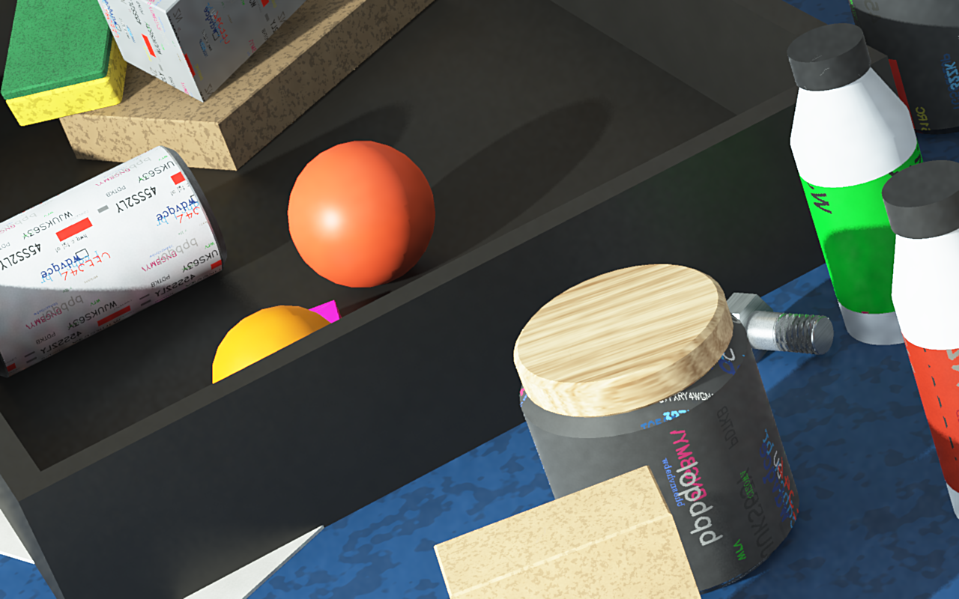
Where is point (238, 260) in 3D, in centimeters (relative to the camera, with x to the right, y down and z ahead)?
(-11.6, -1.9, 141.5)

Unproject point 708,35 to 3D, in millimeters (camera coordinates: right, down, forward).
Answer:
(106, -122, 1365)

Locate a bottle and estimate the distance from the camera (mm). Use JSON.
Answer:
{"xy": [851, 171], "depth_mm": 1136}

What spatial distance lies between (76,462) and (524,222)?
0.292 m

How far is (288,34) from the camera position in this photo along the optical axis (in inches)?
61.32

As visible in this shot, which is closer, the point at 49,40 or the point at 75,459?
the point at 75,459

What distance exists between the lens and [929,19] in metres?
1.272

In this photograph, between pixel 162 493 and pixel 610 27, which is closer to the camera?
pixel 162 493

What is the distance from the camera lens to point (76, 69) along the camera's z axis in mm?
1537

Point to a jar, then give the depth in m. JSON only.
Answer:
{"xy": [661, 409], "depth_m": 1.031}

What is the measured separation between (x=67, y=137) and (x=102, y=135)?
0.062 m

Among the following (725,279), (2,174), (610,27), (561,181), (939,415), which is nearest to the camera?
(939,415)

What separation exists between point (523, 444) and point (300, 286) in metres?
0.211

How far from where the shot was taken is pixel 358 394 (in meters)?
1.177

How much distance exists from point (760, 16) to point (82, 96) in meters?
0.416

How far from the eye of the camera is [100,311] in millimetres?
1370

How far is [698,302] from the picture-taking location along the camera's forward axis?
3.452ft

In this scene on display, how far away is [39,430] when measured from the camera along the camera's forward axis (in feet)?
4.374

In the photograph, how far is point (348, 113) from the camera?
1520 mm
